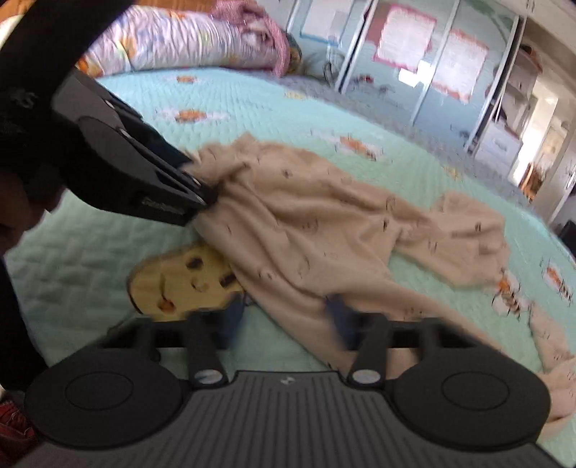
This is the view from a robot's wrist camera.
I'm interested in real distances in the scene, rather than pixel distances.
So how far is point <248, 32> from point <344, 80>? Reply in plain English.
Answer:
It comes to 55.4 inches.
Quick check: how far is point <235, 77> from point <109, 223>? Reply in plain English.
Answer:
Straight line: 36.0 inches.
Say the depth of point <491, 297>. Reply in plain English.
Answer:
It's about 9.8 inches away.
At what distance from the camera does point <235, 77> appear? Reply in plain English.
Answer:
Depth: 34.6 inches.
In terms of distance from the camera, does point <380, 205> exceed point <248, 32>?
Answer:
Nope
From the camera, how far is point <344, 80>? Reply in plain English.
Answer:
Looks like 84.2 inches.
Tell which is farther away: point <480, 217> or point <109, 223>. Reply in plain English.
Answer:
Point <480, 217>.
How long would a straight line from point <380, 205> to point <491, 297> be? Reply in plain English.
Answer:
Somewhere around 7.0 inches.
